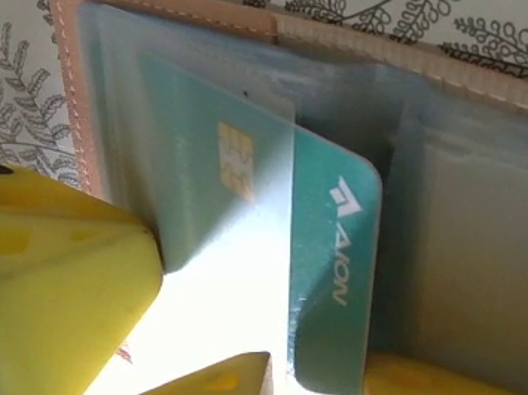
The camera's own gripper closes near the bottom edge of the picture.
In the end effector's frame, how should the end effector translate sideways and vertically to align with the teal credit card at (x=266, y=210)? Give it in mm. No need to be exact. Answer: Go 7 mm left and 25 mm up.
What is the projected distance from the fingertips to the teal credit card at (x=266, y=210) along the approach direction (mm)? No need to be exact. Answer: Close to 11 mm.
